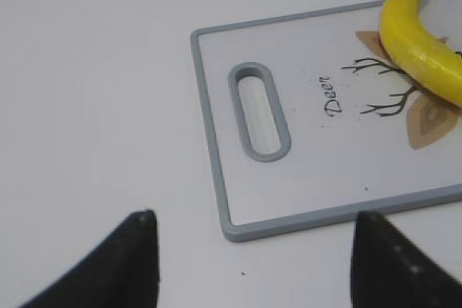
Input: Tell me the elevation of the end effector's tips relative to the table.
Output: 23.7 cm
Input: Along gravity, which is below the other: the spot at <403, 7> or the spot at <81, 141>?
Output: The spot at <81, 141>
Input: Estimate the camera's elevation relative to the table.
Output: 35.1 cm
